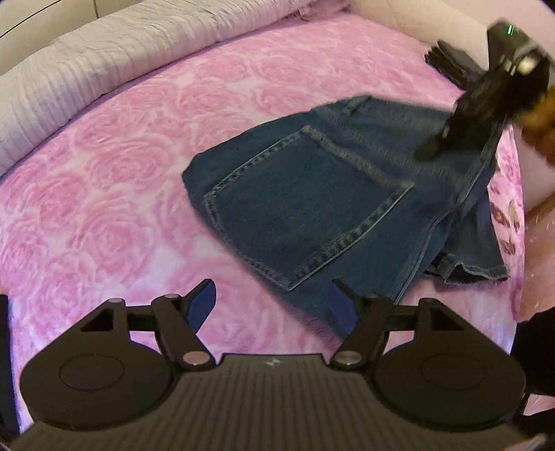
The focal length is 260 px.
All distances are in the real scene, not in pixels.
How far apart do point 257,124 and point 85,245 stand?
27.9 cm

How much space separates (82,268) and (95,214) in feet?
0.236

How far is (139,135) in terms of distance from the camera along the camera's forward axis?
12.63 inches

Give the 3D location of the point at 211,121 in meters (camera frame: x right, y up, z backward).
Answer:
(-0.092, 0.152, -0.339)

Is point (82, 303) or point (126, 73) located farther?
point (126, 73)

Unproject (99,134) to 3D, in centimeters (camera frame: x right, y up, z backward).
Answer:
(-27.6, 14.7, -31.8)

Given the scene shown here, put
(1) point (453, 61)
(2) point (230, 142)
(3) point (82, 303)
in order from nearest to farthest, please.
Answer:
(3) point (82, 303), (2) point (230, 142), (1) point (453, 61)

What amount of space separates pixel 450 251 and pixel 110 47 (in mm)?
633

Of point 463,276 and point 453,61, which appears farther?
point 453,61

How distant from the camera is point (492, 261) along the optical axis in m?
0.248

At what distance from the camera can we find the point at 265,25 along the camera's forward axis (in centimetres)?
54.3

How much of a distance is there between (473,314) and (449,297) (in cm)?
4.6

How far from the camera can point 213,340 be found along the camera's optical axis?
8.31 inches

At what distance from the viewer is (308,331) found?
0.724 feet

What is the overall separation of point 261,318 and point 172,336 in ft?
0.525

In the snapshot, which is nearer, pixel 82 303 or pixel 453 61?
pixel 82 303

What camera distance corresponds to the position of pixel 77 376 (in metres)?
0.044

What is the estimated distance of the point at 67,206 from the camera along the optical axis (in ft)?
0.901

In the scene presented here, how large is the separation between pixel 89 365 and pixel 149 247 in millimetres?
214

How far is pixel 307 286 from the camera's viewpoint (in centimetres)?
23.4

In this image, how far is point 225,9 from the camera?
1.406 feet

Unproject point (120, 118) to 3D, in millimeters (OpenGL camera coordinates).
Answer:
(-252, 178, -336)

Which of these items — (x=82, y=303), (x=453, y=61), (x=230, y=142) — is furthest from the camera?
(x=453, y=61)
